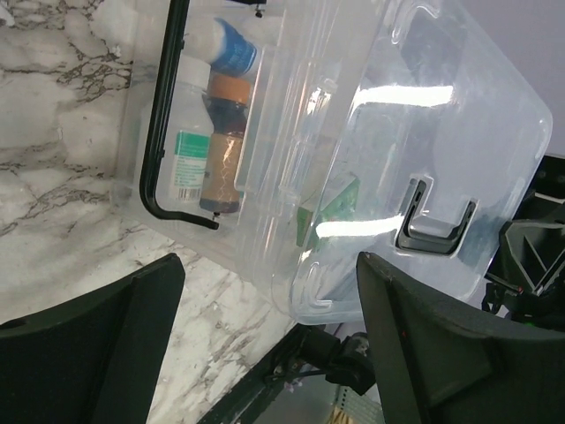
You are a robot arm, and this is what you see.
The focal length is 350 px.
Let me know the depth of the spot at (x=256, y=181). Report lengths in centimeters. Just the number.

14.4

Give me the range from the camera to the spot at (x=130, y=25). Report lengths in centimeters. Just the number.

20.5

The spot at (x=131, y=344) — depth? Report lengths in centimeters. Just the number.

9.7

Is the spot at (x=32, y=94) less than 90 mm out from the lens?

no

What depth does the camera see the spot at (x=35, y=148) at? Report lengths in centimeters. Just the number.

18.2

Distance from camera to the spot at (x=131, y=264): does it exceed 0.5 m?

no

